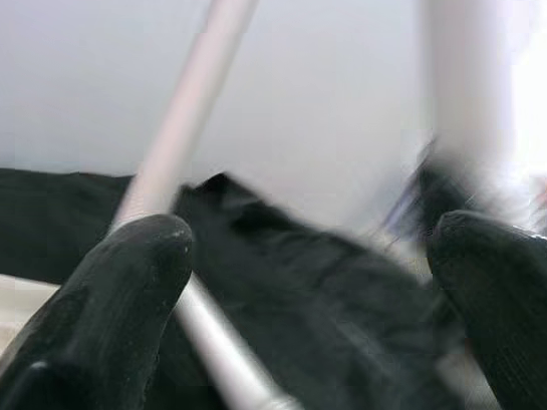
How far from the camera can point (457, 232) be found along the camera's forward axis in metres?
0.087

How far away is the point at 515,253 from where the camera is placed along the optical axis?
0.072m

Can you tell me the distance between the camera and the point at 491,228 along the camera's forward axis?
3.21 inches

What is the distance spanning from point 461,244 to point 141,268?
0.065 m

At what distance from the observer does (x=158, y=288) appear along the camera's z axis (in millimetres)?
75

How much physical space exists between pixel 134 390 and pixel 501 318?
6.7 centimetres

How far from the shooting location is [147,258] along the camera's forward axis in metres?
0.075

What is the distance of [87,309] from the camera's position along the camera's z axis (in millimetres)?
60

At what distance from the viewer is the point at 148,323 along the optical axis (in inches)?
2.82

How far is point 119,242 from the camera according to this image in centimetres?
7.9

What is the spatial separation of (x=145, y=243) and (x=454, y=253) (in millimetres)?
65

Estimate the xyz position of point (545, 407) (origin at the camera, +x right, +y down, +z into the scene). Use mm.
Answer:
(44, 33, 64)

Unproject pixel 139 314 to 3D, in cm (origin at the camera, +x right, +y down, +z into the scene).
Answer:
(-2.2, 1.8, 6.7)

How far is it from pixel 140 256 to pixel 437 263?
6.7 cm

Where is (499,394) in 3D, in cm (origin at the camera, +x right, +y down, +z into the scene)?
(4.2, 3.5, 7.4)

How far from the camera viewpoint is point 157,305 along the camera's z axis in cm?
7.6

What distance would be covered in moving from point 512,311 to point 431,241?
33 mm
